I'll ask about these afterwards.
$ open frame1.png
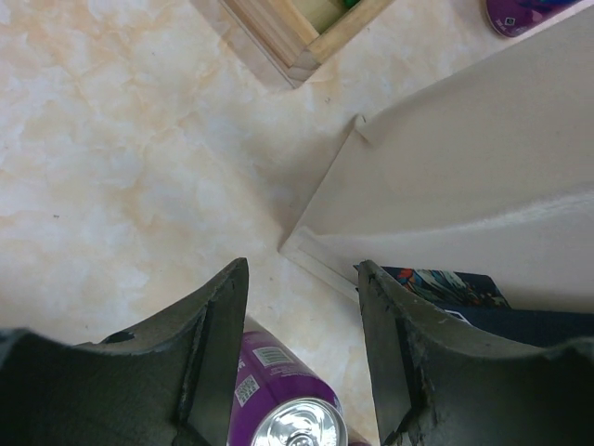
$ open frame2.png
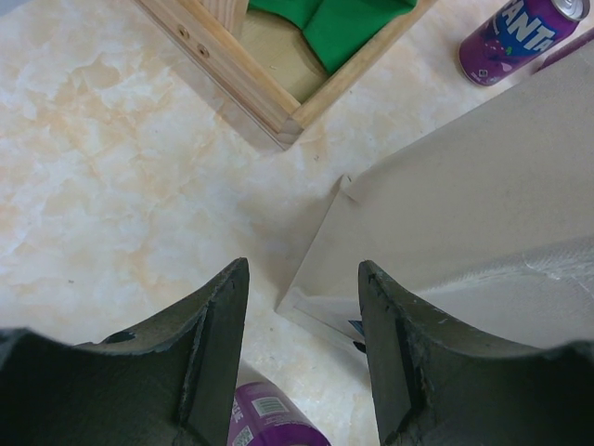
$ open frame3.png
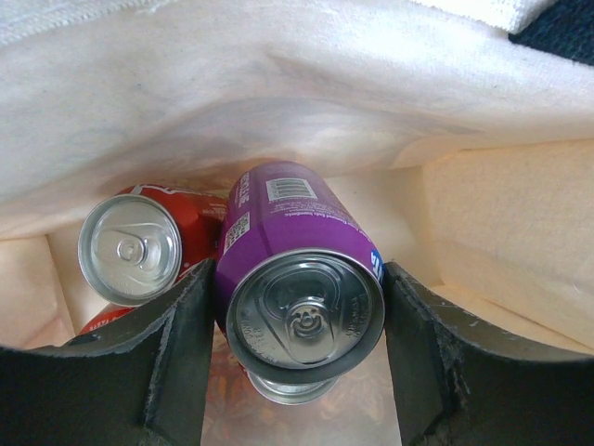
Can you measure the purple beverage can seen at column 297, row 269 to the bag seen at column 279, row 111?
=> 0.077 m.
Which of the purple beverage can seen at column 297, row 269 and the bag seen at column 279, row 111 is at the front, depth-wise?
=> The purple beverage can.
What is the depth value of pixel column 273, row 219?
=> 0.125 m.
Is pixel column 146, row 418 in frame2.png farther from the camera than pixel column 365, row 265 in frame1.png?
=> No.
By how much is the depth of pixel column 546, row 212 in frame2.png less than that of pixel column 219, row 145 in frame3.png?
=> 0.049 m.
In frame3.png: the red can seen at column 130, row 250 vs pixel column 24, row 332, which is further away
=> Pixel column 24, row 332.
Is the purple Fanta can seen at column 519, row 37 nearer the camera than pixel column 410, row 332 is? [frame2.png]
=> No.
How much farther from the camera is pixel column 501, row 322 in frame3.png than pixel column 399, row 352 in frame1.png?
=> 0.145 m.
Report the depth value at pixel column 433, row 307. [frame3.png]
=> 0.094 m.
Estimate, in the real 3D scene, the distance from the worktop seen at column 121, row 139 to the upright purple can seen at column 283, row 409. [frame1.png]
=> 0.213 m.
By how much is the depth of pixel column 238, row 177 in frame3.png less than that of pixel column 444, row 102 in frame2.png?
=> 0.167 m.
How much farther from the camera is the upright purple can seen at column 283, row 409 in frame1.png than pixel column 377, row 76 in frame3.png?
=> 0.064 m.
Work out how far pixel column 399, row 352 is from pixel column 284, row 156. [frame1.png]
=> 0.241 m.
